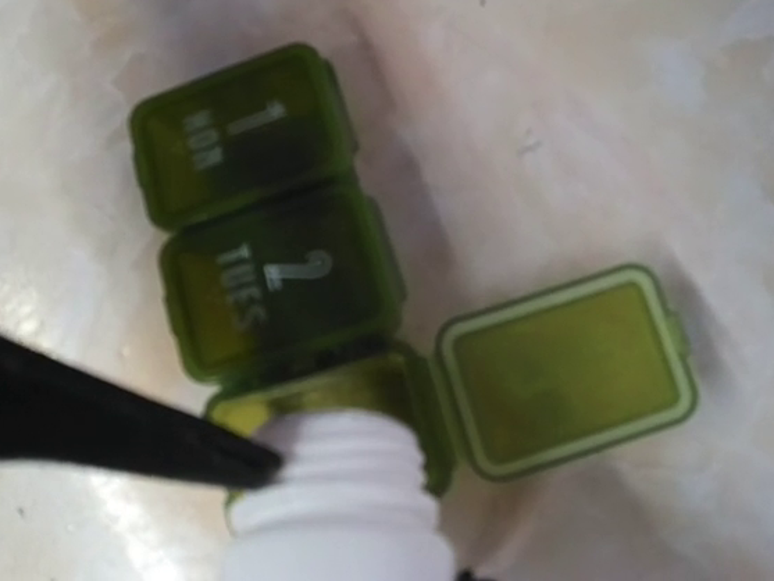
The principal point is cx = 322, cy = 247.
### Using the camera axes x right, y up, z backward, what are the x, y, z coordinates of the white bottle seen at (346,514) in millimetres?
3, -33, -84

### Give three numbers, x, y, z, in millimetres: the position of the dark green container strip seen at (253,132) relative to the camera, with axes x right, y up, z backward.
-13, 21, -130

